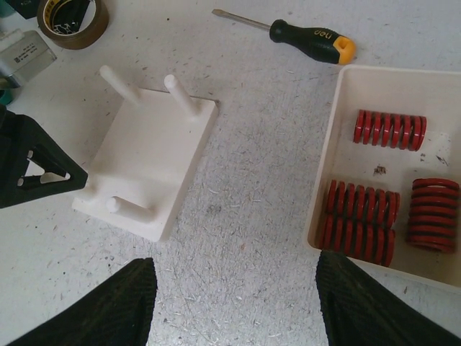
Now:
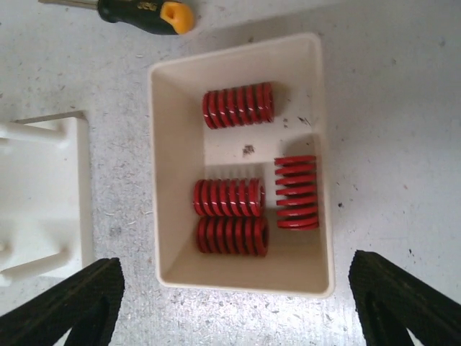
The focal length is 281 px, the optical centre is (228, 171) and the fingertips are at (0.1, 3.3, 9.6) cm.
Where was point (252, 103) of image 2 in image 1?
[409, 129]
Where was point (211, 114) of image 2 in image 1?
[364, 128]
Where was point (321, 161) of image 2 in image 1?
out of view
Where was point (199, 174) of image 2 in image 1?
[329, 177]
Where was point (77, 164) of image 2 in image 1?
[199, 139]
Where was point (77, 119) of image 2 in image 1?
[215, 103]
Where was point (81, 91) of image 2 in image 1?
[224, 84]
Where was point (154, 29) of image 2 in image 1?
[315, 55]
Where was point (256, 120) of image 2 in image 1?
[404, 143]
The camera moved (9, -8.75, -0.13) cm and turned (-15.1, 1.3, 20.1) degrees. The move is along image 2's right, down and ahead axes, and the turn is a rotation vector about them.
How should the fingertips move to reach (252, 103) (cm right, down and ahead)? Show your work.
In image 1: (409, 129)
Lens distortion: small
Corrected for the turn = (409, 129) rotated by (15.1, -1.3, -20.1) degrees = (378, -16)
Shift in x = 378 - 252 = 126 px
Pixels from centre = 378 - 228 = 150 px
Depth = (focal length * move right - pixels from centre * move ahead) / shift = (281 * 9 - 150 * (-0.13)) / 126 = (2529 - (-19.5)) / 126 = 2548.5 / 126 = 20.2 cm
Right of the camera = (x - centre x) * depth / focal length = (252 - 228) * 20.2 / 281 = 1.7 cm
Down from the camera = (y - centre y) * depth / focal length = (103 - 171) * 20.2 / 281 = -4.9 cm
Offset = (right, down, depth) - fingertips = (1.7, -4.9, 20.2) - (0.1, 3.3, 9.6) = (1.6, -8.2, 10.6) cm
Between the fingers? no
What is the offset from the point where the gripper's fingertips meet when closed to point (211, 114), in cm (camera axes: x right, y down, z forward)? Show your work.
In image 1: (364, 128)
Lens distortion: small
Corrected for the turn = (364, 128) rotated by (15.1, -1.3, -20.1) degrees = (331, 0)
Shift in x = 331 - 211 = 120 px
Pixels from centre = 331 - 228 = 103 px
Depth = (focal length * move right - pixels from centre * move ahead) / shift = (281 * 9 - 103 * (-0.13)) / 120 = (2529 - (-13.39)) / 120 = 2542.39 / 120 = 21.2 cm
Right of the camera = (x - centre x) * depth / focal length = (211 - 228) * 21.2 / 281 = -1.3 cm
Down from the camera = (y - centre y) * depth / focal length = (114 - 171) * 21.2 / 281 = -4.3 cm
Offset = (right, down, depth) - fingertips = (-1.3, -4.3, 21.2) - (0.1, 3.3, 9.6) = (-1.4, -7.6, 11.6) cm
Between the fingers? no
